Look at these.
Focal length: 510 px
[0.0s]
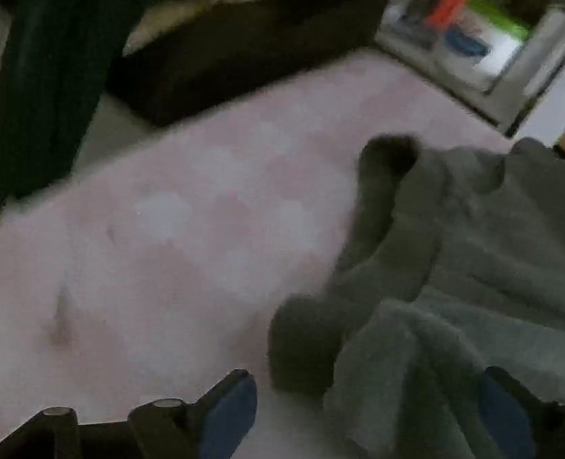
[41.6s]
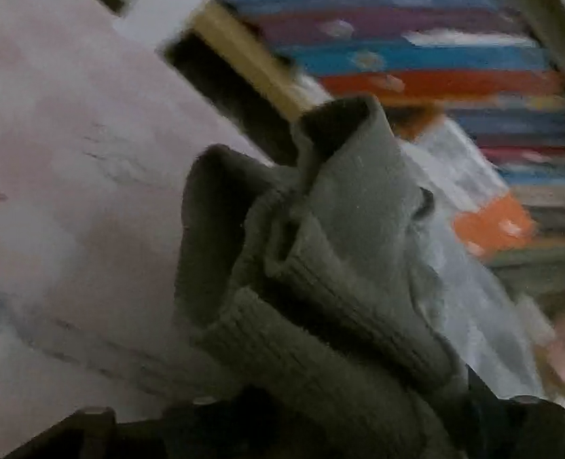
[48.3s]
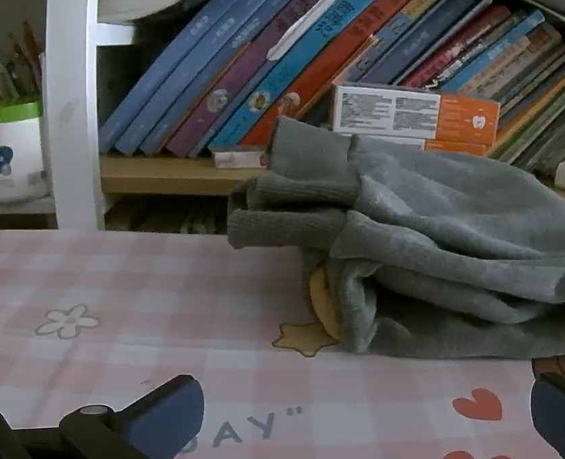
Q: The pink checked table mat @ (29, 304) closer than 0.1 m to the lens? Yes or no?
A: No
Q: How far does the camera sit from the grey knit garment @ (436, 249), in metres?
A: Around 0.236 m
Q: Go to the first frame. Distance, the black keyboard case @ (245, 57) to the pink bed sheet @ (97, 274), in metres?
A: Around 0.211 m
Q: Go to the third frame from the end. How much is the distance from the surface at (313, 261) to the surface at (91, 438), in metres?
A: Around 0.172 m
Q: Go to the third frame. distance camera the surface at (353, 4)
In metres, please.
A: Around 0.433 m
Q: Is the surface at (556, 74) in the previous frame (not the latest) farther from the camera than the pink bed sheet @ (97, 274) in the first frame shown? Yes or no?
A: Yes
